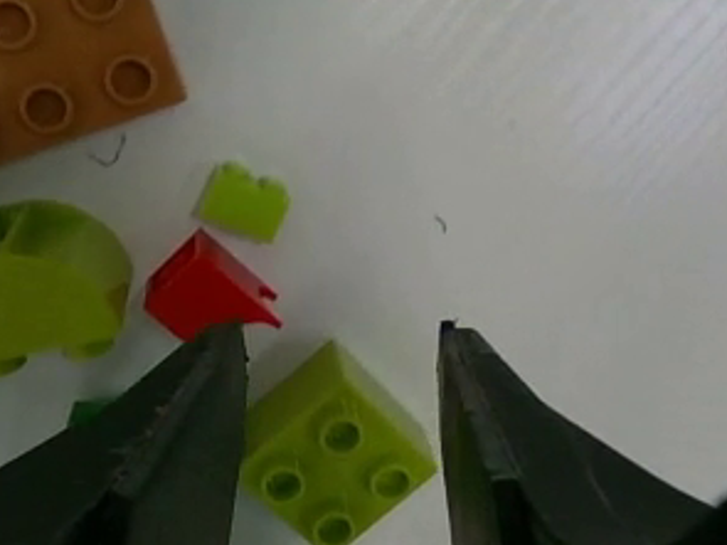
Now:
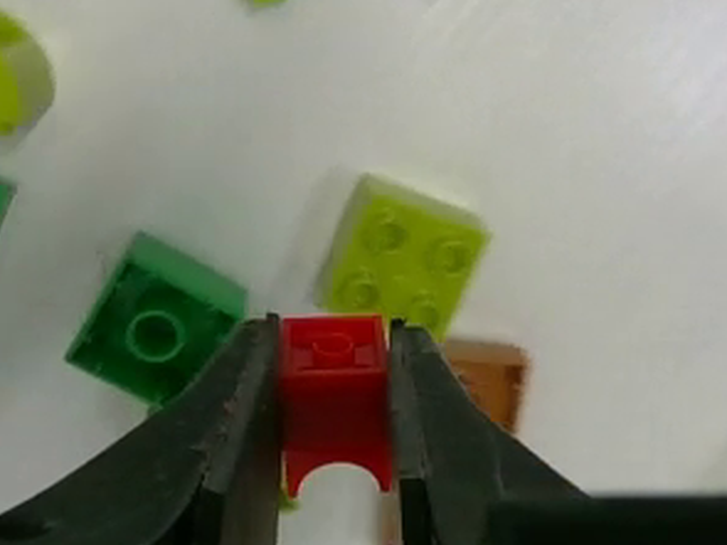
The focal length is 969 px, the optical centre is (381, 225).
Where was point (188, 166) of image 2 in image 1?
hidden
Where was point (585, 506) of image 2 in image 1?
on the gripper
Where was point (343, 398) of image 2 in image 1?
moved
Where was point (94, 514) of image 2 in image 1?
on the gripper
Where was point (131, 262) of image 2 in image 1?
hidden
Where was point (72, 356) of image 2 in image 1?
out of view
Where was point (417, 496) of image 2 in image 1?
on the gripper
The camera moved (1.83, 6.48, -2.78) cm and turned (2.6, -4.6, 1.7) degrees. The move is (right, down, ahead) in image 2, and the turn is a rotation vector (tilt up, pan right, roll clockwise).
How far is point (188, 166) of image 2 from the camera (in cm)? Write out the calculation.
In image 1: hidden, so can't triangulate
Estimated depth ≈ 23.8 cm
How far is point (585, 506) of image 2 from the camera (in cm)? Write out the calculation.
In image 1: it moves with the camera, so can't triangulate
Estimated depth ≈ 3.4 cm
